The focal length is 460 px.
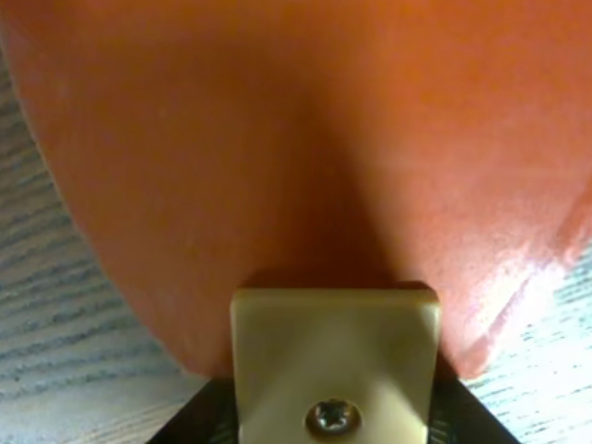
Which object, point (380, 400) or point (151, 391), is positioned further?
point (151, 391)

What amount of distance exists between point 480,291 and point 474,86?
0.038m

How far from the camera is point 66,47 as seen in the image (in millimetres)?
76

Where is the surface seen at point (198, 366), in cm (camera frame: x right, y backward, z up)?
(-1.9, -9.4, -2.9)

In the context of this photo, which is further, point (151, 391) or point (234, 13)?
point (151, 391)

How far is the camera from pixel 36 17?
0.075 metres

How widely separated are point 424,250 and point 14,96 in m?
0.076

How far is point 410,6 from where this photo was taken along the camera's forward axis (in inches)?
2.77

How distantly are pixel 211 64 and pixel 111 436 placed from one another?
0.081 m

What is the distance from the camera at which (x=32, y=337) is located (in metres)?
0.096

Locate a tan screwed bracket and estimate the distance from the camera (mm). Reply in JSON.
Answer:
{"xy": [334, 387], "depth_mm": 75}

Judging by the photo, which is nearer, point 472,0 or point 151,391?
point 472,0

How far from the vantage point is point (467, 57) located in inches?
2.85

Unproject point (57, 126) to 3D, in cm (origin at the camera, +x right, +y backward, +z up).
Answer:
(-4.0, -8.0, 1.6)

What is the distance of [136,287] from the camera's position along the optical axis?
9.0cm

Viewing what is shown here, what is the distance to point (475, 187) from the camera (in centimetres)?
7.9

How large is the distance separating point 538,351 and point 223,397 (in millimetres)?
63

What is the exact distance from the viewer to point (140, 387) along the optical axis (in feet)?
0.324
